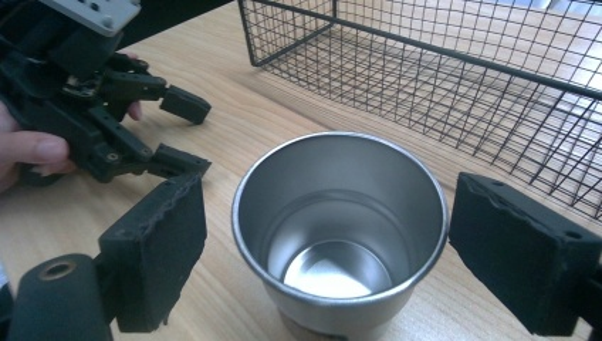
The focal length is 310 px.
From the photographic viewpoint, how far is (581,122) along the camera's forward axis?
0.805 ft

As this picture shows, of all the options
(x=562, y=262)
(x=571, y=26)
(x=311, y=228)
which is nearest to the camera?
(x=562, y=262)

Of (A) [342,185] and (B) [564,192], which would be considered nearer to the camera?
(A) [342,185]

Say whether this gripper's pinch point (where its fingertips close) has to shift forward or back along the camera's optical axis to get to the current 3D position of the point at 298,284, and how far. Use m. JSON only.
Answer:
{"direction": "forward", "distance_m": 0.057}

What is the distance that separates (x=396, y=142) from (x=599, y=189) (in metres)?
0.132

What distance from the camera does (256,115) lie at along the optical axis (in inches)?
11.69

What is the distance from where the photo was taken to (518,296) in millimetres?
69

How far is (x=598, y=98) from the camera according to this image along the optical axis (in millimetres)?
145

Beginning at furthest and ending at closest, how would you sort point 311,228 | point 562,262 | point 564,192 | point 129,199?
point 129,199, point 564,192, point 311,228, point 562,262

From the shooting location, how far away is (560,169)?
21.5 centimetres

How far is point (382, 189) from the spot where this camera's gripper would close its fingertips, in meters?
0.049

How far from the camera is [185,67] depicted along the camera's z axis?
0.382 meters

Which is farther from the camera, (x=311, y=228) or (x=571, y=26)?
(x=571, y=26)

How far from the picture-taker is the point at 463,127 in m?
0.242

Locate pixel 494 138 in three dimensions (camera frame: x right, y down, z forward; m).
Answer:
(0.155, -0.026, 0.243)

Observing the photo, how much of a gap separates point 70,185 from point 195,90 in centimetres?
15.3

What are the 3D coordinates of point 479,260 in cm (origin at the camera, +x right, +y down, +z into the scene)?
(4.7, 2.3, 8.0)

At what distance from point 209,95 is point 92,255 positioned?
7.45 inches

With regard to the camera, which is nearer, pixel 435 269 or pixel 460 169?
pixel 435 269

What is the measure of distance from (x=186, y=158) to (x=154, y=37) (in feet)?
1.110

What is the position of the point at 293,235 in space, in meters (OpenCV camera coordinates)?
(-0.004, 0.035, 0.170)

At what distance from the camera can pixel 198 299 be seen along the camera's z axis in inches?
7.01

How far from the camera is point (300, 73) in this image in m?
0.344

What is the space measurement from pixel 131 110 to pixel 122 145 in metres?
0.072

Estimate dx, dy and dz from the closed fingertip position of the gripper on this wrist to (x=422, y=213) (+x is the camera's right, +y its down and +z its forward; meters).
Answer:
(0.042, 0.010, 0.016)

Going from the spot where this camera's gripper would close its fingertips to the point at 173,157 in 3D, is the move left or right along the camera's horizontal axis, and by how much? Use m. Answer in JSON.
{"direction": "left", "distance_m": 0.095}

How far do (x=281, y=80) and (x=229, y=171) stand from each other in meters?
0.138
